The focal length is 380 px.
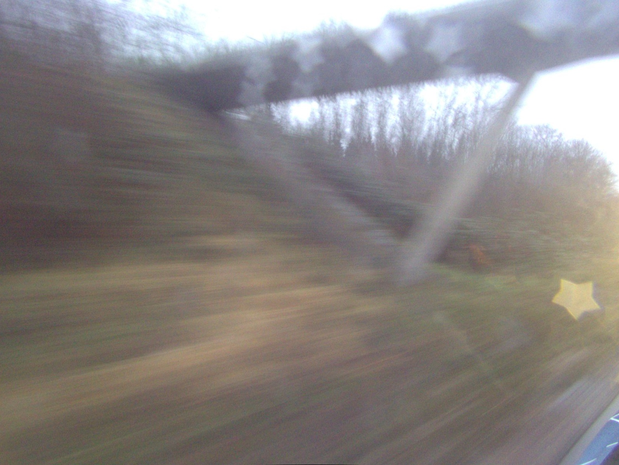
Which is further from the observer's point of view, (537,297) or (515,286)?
(515,286)

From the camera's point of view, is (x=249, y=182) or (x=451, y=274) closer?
(x=249, y=182)

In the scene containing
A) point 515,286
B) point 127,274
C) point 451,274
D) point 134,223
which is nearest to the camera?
point 127,274

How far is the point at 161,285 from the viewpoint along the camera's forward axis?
15.3ft

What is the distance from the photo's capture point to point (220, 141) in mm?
8795

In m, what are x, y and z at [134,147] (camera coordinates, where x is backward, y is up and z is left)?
(-7.07, 1.51, 3.21)

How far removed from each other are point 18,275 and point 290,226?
3.99 metres

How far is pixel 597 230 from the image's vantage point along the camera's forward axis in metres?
25.2

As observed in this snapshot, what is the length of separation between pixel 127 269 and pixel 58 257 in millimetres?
917

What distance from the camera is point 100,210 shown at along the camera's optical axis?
4.97 meters

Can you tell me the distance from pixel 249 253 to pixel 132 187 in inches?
89.4

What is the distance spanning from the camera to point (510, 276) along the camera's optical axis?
36.2ft

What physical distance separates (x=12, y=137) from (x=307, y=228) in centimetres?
464

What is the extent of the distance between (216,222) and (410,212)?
930cm

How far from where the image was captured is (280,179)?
9.46 meters

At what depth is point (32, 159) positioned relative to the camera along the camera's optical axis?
4756 millimetres

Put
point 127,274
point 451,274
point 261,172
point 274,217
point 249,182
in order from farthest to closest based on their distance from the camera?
point 451,274
point 261,172
point 249,182
point 274,217
point 127,274

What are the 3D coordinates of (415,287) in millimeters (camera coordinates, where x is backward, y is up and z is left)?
(-8002, -1103, -2210)

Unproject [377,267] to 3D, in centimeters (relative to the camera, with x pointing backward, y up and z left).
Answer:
(-799, -71, -141)

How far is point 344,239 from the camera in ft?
25.1

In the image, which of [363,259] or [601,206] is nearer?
[363,259]

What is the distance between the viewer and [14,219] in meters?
5.00

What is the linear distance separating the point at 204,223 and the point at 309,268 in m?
1.80
